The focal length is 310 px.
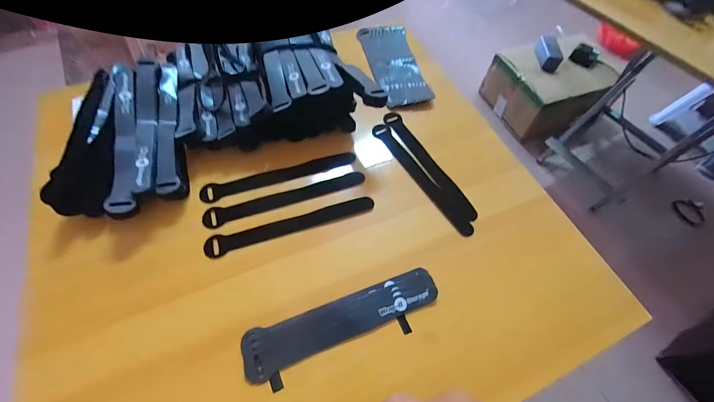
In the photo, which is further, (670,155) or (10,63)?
(10,63)

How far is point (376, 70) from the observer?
0.514m

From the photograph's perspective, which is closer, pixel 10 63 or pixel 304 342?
pixel 304 342

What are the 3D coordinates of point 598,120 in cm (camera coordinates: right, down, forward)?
(94.9, -31.4, 122.8)

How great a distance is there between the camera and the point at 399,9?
1944 mm

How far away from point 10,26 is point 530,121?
2034mm

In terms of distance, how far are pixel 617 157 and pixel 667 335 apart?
623 millimetres

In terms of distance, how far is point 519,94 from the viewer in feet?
3.568

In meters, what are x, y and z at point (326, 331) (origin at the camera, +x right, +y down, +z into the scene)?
(-0.031, 0.133, 0.319)

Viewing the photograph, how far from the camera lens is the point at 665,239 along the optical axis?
1.097 metres

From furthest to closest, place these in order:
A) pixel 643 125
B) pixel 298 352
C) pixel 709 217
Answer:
1. pixel 643 125
2. pixel 709 217
3. pixel 298 352

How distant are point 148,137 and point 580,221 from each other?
127.6 cm

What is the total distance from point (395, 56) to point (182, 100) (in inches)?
13.36

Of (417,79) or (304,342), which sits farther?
(417,79)

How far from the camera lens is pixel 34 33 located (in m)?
1.300

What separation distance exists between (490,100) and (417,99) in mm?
893

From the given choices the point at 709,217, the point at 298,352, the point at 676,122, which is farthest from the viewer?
the point at 676,122

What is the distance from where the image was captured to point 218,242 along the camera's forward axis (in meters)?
0.351

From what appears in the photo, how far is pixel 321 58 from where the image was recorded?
406 millimetres

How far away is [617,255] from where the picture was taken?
1032mm

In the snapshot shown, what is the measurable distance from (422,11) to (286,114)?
1.871 metres

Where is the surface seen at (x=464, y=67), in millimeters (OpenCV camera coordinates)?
(653, -807, 1893)

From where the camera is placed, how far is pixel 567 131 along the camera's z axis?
104.9 cm
